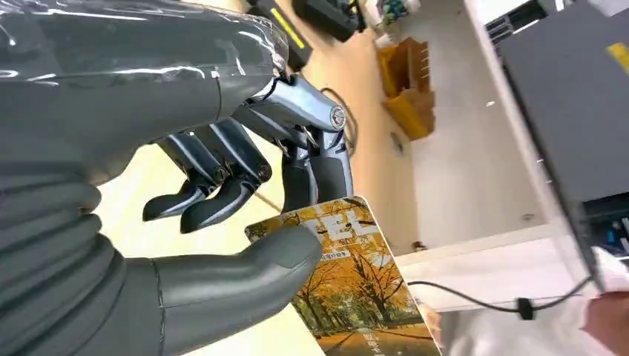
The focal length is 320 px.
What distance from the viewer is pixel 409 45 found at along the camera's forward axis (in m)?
0.817

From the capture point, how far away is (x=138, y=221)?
23.6 cm

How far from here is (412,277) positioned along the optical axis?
1.519 feet

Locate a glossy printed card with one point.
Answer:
(348,285)
